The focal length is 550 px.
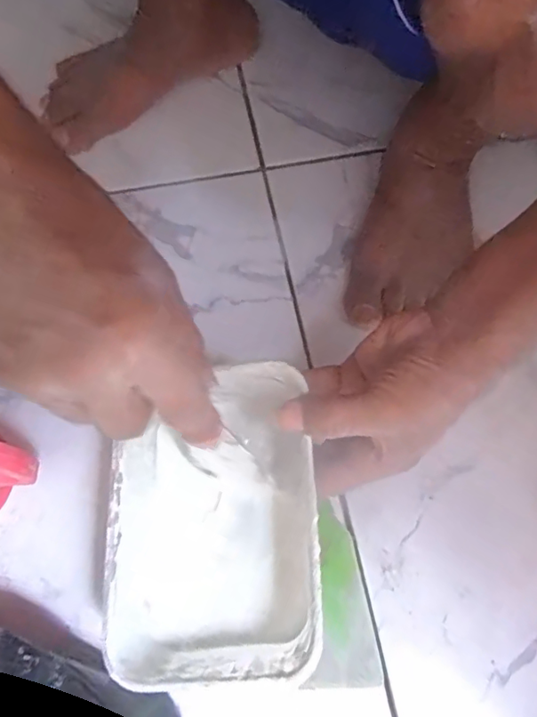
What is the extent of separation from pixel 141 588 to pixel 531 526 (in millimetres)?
283

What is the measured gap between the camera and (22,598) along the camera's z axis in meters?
0.384

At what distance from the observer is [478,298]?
0.305 metres

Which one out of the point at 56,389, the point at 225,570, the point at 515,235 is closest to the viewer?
the point at 56,389

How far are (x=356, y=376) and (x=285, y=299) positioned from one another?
146mm

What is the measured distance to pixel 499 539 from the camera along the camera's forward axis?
40.7 cm

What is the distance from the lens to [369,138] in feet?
1.760

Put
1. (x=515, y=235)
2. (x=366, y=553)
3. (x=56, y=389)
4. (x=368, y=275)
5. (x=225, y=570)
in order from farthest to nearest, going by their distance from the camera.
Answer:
(x=368, y=275) > (x=366, y=553) > (x=225, y=570) > (x=515, y=235) > (x=56, y=389)

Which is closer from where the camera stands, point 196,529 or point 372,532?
point 196,529

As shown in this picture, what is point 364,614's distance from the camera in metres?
0.382

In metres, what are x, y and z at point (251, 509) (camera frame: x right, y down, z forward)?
(-0.011, 0.097, 0.353)

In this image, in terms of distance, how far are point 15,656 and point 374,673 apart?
0.735 feet

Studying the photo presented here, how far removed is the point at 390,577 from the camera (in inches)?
15.52

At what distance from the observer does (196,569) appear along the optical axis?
0.341 metres

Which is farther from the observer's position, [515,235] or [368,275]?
[368,275]

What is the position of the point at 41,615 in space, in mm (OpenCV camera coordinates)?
(-156, 176, 378)

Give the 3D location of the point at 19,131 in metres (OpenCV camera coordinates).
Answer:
(-0.095, -0.086, 0.210)

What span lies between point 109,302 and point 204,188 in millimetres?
334

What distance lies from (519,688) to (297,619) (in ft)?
0.561

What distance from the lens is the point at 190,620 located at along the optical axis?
1.082 ft

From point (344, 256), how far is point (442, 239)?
82mm

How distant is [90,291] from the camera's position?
204mm
